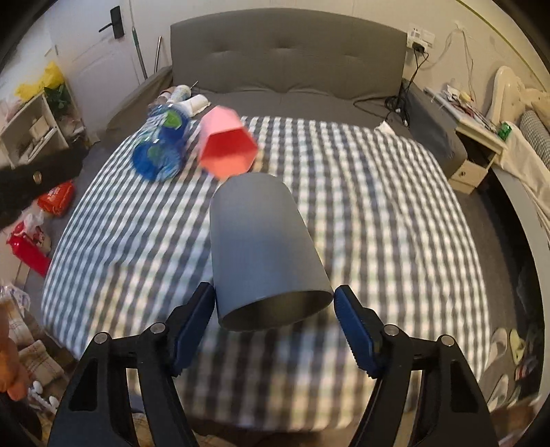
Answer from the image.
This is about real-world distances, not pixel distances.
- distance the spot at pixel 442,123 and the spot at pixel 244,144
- Roughly 78 cm in a straight line.
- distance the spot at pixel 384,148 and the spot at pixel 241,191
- Roughly 27 cm in a straight line.
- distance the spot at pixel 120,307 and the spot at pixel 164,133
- Roughly 19 cm in a straight line.
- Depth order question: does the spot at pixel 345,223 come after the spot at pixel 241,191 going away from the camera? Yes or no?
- yes
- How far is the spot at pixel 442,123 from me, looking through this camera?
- Maybe 53 cm.
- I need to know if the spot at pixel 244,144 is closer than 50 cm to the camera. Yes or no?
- yes
